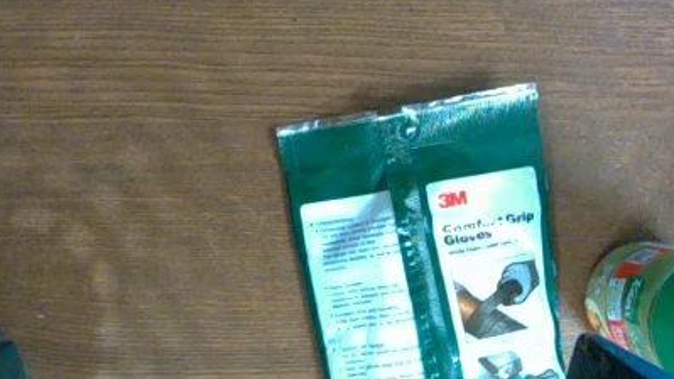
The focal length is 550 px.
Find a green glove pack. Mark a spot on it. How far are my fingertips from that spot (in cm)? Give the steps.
Where the fingertips would meet: at (294, 369), depth: about 9.5 cm
Green glove pack: at (418, 181), depth: about 29.9 cm
Forward = object depth - fingertip depth = 29.9 - 9.5 = 20.4 cm
Right of the fingertips: about 6.5 cm
Down from the fingertips: about -3.0 cm
Total distance = sqrt(forward^2 + right^2 + down^2) = sqrt(20.4^2 + 6.5^2 + (-3.0)^2) = 21.6 cm
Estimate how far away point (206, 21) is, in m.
0.318
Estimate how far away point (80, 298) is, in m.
0.312
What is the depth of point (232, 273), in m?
0.312
